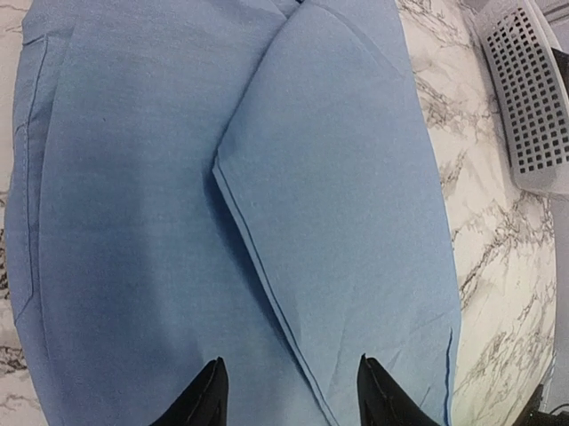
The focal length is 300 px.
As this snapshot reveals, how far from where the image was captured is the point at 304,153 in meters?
0.16

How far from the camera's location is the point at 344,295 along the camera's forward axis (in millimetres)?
159

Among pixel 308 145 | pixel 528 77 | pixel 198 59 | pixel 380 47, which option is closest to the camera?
pixel 198 59

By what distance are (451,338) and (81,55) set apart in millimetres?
308

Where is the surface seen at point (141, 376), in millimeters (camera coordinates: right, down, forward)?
(-65, 69, 107)

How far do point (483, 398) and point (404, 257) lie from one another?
246 mm

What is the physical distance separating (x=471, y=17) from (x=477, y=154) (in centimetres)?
28.3

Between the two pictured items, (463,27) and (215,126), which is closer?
(215,126)

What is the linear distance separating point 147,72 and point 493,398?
18.15 inches

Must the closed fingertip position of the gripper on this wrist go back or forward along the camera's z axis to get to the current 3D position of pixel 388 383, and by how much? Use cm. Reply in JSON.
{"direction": "back", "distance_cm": 2.1}

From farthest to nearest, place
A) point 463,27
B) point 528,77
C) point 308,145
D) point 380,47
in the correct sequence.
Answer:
point 463,27, point 528,77, point 380,47, point 308,145

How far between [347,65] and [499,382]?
39.7 centimetres

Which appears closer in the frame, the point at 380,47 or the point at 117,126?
the point at 117,126

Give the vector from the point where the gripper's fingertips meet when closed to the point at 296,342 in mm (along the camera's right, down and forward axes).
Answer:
(2, 9, 50)

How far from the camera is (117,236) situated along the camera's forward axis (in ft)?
0.35

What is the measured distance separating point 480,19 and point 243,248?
476 millimetres

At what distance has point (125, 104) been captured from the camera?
108 mm

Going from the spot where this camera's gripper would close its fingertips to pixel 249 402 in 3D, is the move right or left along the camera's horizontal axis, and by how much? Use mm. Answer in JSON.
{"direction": "left", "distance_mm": 21}

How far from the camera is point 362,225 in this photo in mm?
170

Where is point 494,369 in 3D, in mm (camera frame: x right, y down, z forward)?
(244, 180, 269)

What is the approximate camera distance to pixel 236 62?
13.5 cm

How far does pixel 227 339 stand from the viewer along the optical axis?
0.13 meters

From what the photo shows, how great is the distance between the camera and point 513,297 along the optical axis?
296 mm

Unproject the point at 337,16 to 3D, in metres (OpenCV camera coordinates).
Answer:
(0.034, -0.145, 0.179)

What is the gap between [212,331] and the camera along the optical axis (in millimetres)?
125

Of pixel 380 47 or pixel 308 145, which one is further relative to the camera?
pixel 380 47

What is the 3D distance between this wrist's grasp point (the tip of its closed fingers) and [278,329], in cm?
4.7
